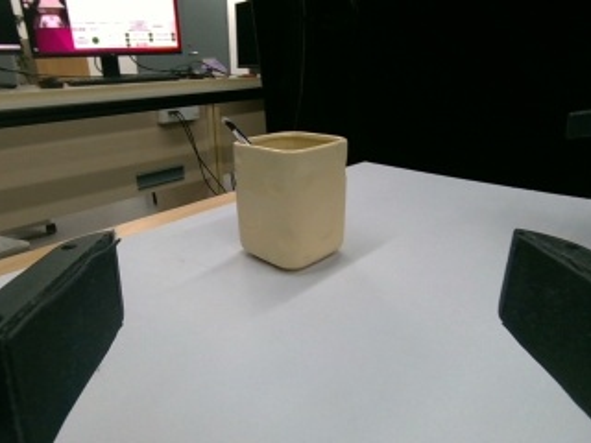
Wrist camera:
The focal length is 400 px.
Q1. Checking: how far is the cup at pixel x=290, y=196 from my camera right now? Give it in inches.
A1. 12.8 inches

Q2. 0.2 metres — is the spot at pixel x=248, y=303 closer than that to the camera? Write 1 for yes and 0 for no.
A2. 0

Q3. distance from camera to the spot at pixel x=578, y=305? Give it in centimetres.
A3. 7.5 centimetres

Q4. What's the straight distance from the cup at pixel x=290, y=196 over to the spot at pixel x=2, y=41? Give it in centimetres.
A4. 161.7 centimetres

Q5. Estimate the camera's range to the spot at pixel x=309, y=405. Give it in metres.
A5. 0.218 metres

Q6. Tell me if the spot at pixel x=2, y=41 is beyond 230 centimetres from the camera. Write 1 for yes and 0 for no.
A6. 0

